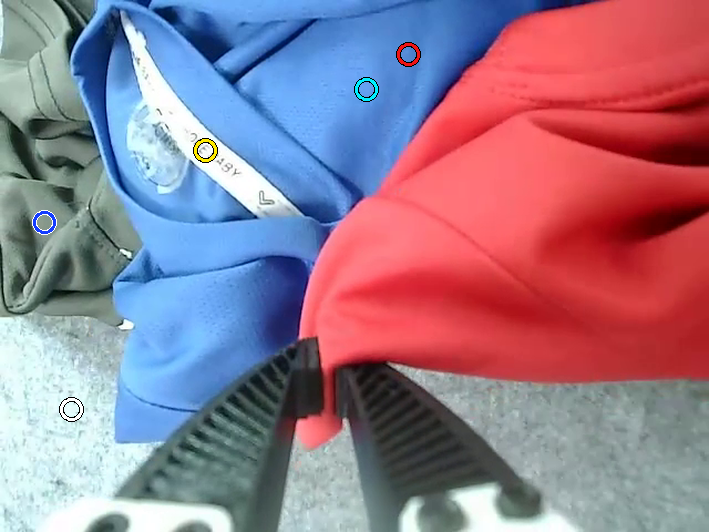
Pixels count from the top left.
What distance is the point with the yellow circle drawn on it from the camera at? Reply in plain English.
It's roughly 153 millimetres from the lens.
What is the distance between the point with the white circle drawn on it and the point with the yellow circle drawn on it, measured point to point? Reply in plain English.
About 191 millimetres apart.
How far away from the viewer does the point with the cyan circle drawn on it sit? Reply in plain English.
143 millimetres or so.
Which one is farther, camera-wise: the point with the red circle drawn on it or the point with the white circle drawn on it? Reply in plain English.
That's the point with the white circle drawn on it.
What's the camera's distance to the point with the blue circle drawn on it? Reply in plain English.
Estimated at 211 millimetres.
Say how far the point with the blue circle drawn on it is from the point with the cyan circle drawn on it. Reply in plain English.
I'd say 153 millimetres.
